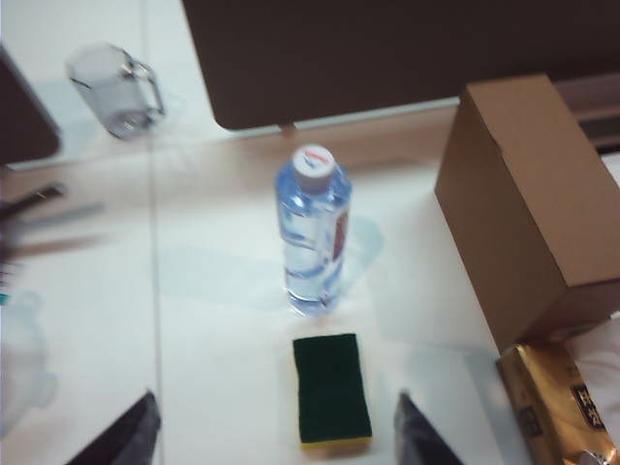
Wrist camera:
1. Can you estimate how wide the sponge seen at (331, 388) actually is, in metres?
0.07
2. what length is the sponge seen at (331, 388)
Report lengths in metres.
0.10
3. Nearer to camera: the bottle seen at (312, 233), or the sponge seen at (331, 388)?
bottle
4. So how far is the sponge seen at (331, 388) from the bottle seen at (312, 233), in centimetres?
18
